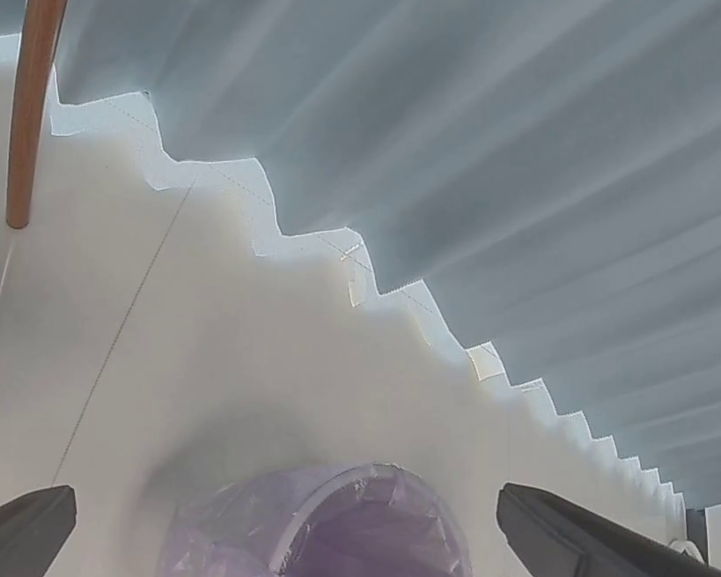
The picture puts the surface at (266,544) at a depth of 29.3 centimeters.
Relative to the camera, the surface at (578,328) is deeper than the surface at (572,142) by 25.8 centimeters.
From the viewpoint of this photo, the surface at (348,314) is 75.3 centimeters away.
The camera sees the surface at (481,29) at a depth of 41.6 centimeters.
Checking the surface at (673,47) against the surface at (684,326), the one with less depth is the surface at (673,47).
The surface at (673,47) and the surface at (684,326) are 46.2 centimeters apart.
The Euclidean distance from the surface at (578,328) to the surface at (572,142) measures 37.8 centimeters.
